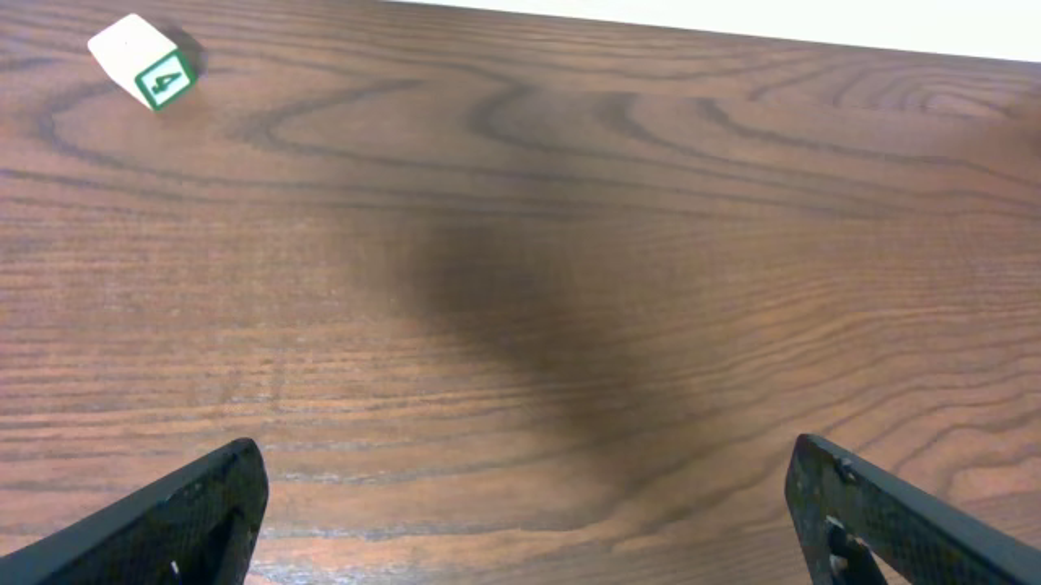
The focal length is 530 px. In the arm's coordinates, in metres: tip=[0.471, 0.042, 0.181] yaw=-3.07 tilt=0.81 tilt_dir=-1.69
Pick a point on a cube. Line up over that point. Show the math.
Cube: at (142, 62)
Where the gripper would land: (443, 488)
Offset right in the image ≈ -0.169 m
Offset up in the image ≈ 0.203 m
Image right, in the arm's axes = (cos(yaw), sin(yaw)) = (cos(-3.07), sin(-3.07)) = (-0.997, -0.072)
Image up, in the arm's axes = (-sin(yaw), cos(yaw)) = (0.072, -0.997)
Move = offset right × image right + offset up × image up = -0.169 × (-0.997, -0.072) + 0.203 × (0.072, -0.997) = (0.183, -0.190) m
New position = tip + move = (0.471, 0.042) + (0.183, -0.190) = (0.654, -0.148) m
Length of the move = √(0.183² + (-0.190)²) = 0.264 m
Lined up to begin with (within 0.02 m)? 0.264 ≥ 0.02, so no
